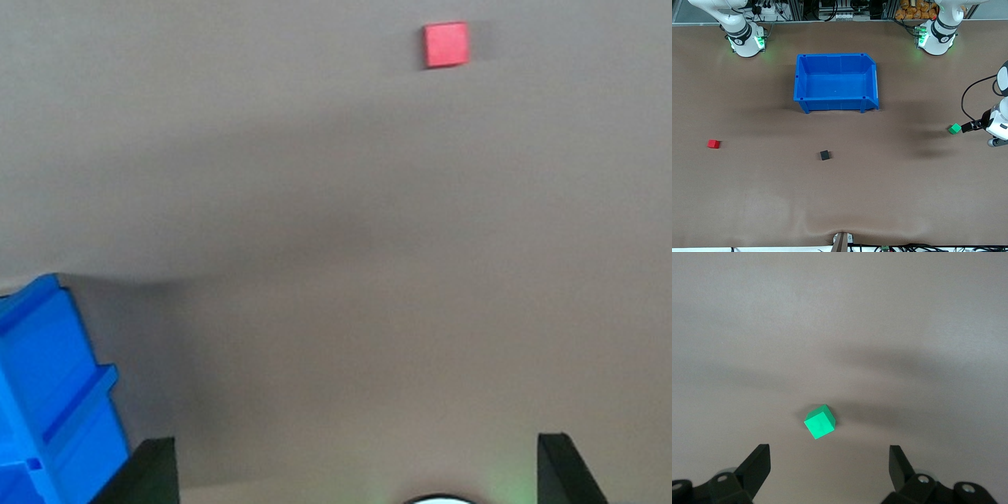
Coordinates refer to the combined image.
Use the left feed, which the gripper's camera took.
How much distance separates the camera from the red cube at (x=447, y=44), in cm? 52.0 cm from the camera.
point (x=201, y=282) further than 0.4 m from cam Yes.
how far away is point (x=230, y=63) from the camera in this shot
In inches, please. The depth is 22.5 in.
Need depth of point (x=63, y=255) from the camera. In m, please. Approximately 0.668 m.
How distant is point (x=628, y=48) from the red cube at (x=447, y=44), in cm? I get 16.7 cm.
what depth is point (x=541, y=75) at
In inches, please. It's roughly 21.3 in from the lens.
